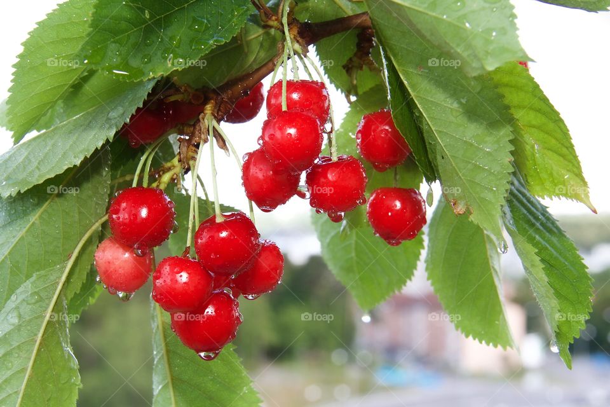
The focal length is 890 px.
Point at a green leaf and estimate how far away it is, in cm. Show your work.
Pixel: (550, 266)
Opposite edges: (514, 176), (571, 365)
Span in pixels = √((571 - 514)² + (365 - 176)²) = 197 px
Real span ≈ 6.4 cm
Distance = focal length · real span / span in pixels = 890 · 6.4 / 197 = 28.9 cm
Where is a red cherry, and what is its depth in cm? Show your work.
Pixel: (209, 324)
Opposite edges: (180, 339), (238, 308)
Span in pixels = √((238 - 180)² + (339 - 308)²) = 66 px
Real span ≈ 2.1 cm
Distance = focal length · real span / span in pixels = 890 · 2.1 / 66 = 28.3 cm
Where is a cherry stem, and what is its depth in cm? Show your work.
Pixel: (194, 196)
Opposite edges: (187, 246), (200, 145)
Span in pixels = √((200 - 187)² + (246 - 145)²) = 102 px
Real span ≈ 3.1 cm
Distance = focal length · real span / span in pixels = 890 · 3.1 / 102 = 27.0 cm
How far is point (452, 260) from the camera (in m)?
0.355
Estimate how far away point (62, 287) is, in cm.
29.5
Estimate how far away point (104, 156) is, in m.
0.301
